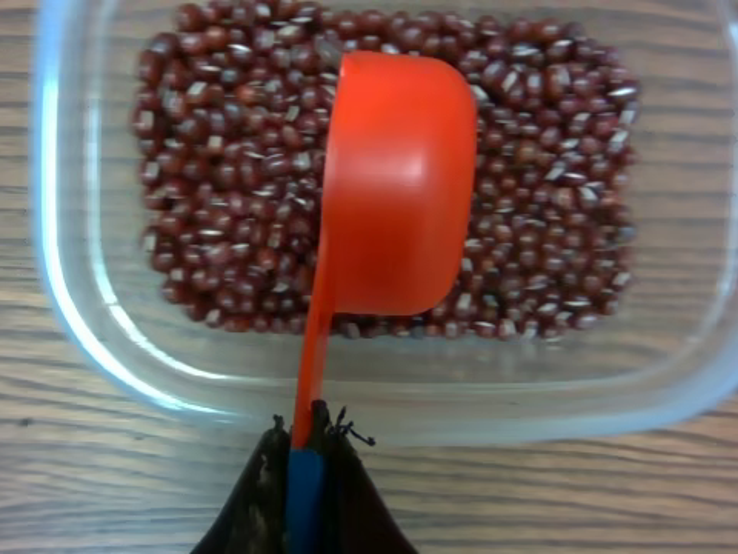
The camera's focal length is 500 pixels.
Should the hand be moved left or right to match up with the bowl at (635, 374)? right
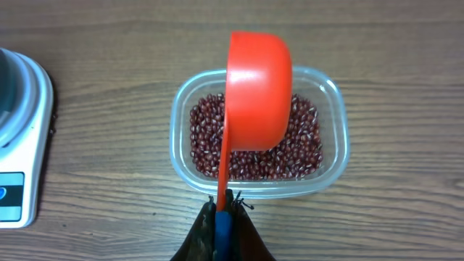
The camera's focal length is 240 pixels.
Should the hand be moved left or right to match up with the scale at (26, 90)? left
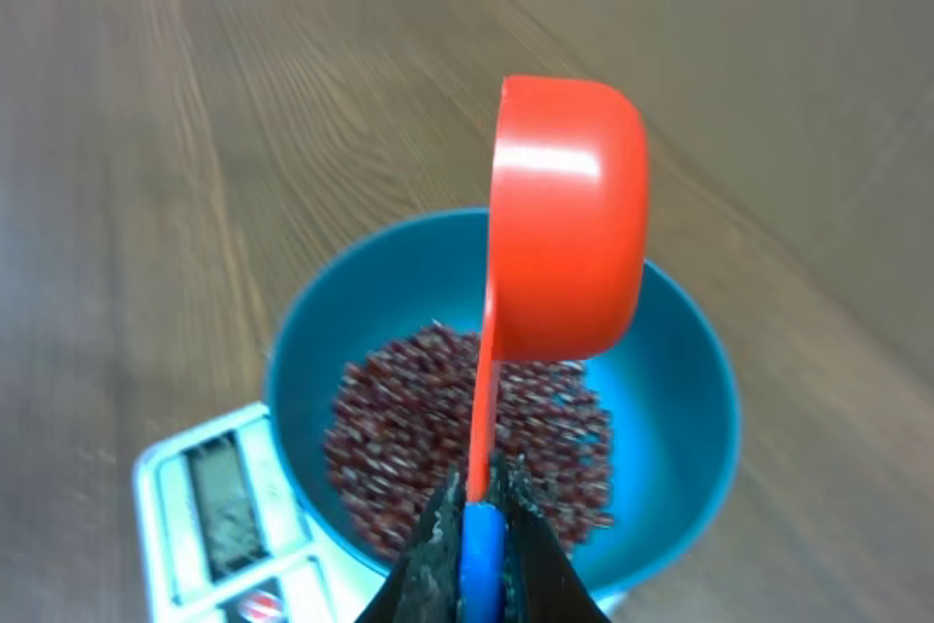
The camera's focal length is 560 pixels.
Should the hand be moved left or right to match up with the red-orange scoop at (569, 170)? right
